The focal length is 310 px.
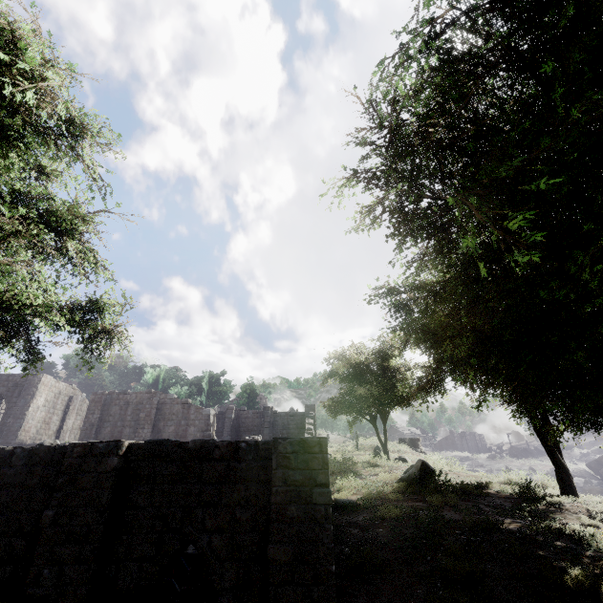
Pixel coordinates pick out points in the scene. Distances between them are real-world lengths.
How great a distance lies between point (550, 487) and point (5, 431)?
38.9 metres

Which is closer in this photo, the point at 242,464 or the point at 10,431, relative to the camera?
the point at 242,464

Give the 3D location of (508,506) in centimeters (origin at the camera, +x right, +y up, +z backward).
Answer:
(741, -729, -1089)

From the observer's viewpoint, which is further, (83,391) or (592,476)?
(83,391)

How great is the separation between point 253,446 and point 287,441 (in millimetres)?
933

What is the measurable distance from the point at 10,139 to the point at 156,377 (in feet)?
226

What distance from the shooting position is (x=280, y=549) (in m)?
6.23

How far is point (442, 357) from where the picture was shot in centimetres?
633

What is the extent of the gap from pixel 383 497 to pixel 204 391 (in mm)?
63995

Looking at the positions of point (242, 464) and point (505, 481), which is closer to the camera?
point (242, 464)

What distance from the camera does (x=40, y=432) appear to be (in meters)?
28.6

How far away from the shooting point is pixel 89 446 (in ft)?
24.2

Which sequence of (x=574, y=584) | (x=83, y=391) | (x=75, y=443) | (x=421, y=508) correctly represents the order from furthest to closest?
1. (x=83, y=391)
2. (x=421, y=508)
3. (x=75, y=443)
4. (x=574, y=584)

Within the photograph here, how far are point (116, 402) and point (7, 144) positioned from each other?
1105 inches

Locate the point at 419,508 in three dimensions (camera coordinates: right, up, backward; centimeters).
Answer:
(395, -695, -1023)

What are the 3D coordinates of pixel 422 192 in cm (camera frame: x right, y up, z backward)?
(175, 157, -441)

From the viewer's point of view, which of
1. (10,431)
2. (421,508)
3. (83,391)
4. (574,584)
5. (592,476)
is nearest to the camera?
(574,584)

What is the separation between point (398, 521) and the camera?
949 cm

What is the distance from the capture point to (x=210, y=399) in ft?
226

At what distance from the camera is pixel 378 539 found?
8700 mm

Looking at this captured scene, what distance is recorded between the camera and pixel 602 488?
3459cm

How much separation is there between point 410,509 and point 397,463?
9.52 m

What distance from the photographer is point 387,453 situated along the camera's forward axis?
2211cm
